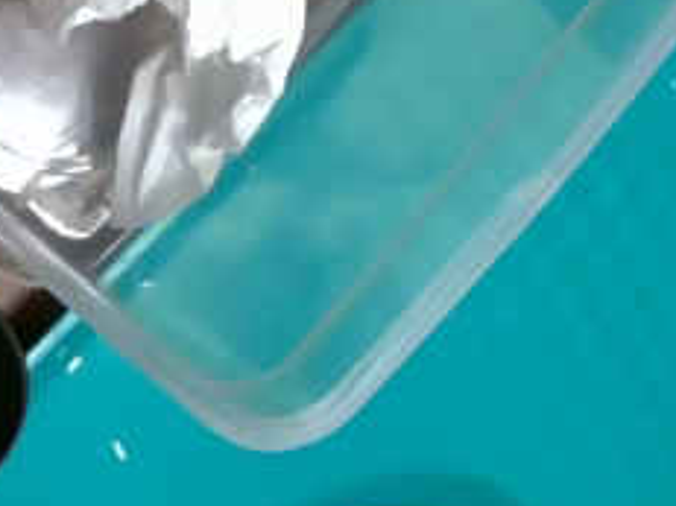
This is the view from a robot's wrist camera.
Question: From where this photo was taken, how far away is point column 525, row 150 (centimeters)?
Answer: 17.4 centimetres

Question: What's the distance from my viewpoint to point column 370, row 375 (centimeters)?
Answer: 15.9 centimetres

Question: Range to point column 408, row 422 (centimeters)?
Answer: 31.3 centimetres

